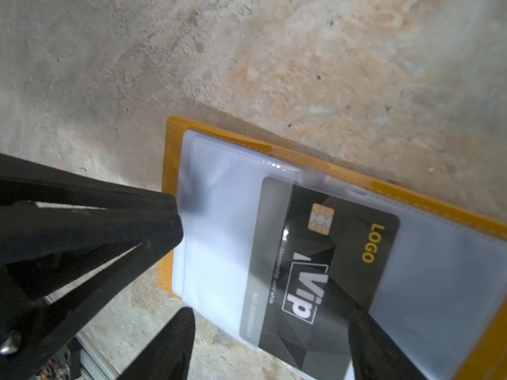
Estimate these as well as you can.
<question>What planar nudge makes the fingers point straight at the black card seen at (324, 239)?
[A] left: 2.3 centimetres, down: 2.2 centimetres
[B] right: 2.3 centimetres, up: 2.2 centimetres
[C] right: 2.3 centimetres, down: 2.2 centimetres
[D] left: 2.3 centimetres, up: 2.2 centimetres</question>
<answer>B</answer>
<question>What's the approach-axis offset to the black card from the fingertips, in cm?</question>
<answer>1.8 centimetres</answer>
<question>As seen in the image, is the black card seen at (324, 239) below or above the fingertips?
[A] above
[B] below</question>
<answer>A</answer>
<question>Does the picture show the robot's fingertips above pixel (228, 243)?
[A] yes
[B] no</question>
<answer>B</answer>
